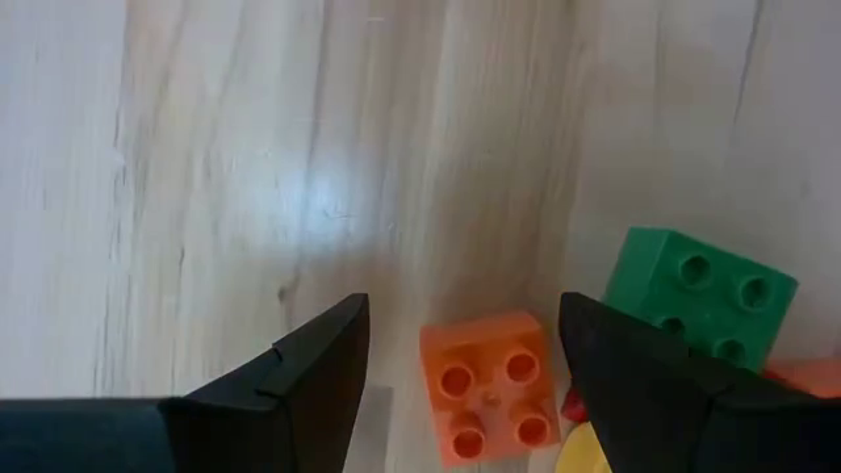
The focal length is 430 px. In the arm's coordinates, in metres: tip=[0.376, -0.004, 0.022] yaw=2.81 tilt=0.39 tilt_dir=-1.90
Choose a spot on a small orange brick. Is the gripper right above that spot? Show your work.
Small orange brick: at (489, 402)
Spot straight below the gripper: (459, 307)
Gap right in the picture ≈ 0.007 m
Gap up in the picture ≈ -0.022 m
Picture right, in the arm's axes = (cos(yaw), sin(yaw)) = (cos(2.81), sin(2.81)) = (-0.946, 0.326)
Picture up, in the arm's axes = (-sin(yaw), cos(yaw)) = (-0.326, -0.946)
Move = gap right · picture right + gap up · picture up = 0.007 · (-0.946, 0.326) + (-0.022) · (-0.326, -0.946) = (0.001, 0.023) m
Target = tip + move = (0.376, -0.004) + (0.001, 0.023) = (0.377, 0.019) m
Length of the move = √(0.001² + 0.023²) = 0.023 m
Lined up (within 0.02 m)? 0.023 ≥ 0.02, so no
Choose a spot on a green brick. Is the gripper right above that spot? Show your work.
Green brick: at (701, 296)
Spot straight below the gripper: (459, 307)
Gap right in the picture ≈ 0.060 m
Gap up in the picture ≈ 0.005 m
Picture right, in the arm's axes = (cos(yaw), sin(yaw)) = (cos(2.81), sin(2.81)) = (-0.946, 0.326)
Picture up, in the arm's axes = (-sin(yaw), cos(yaw)) = (-0.326, -0.946)
Move = gap right · picture right + gap up · picture up = 0.060 · (-0.946, 0.326) + 0.005 · (-0.326, -0.946) = (-0.058, 0.015) m
Target = tip + move = (0.376, -0.004) + (-0.058, 0.015) = (0.318, 0.011) m
Length of the move = √((-0.058)² + 0.015²) = 0.060 m
Lined up (within 0.02 m)? 0.060 ≥ 0.02, so no
